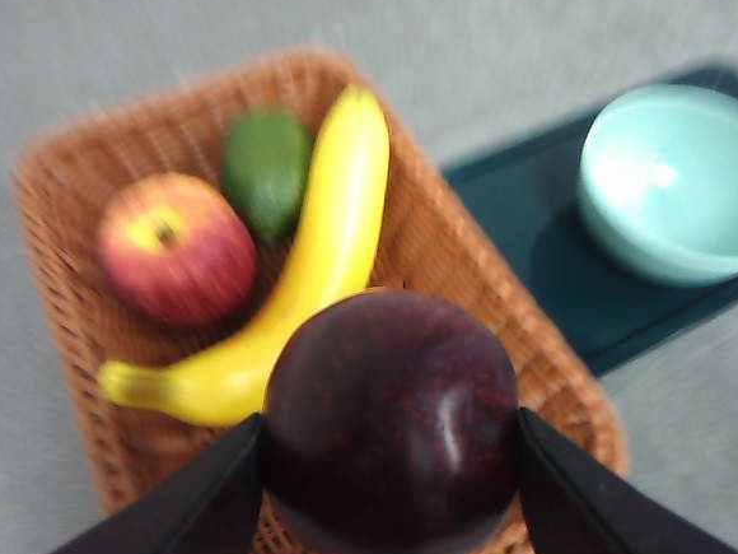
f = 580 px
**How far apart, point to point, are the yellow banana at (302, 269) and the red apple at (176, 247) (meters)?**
Approximately 0.058 m.

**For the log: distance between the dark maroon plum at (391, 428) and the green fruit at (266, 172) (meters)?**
It's about 0.227 m.

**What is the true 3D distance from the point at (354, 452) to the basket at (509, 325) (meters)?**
About 0.179 m apart.

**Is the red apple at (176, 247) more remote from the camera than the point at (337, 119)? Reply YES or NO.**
NO

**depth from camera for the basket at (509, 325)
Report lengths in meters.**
0.266 m from the camera.

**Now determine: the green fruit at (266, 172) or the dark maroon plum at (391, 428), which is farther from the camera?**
The green fruit is more distant.

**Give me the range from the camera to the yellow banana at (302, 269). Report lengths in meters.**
Looks like 0.284 m.

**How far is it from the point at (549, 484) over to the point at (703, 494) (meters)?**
0.243 m

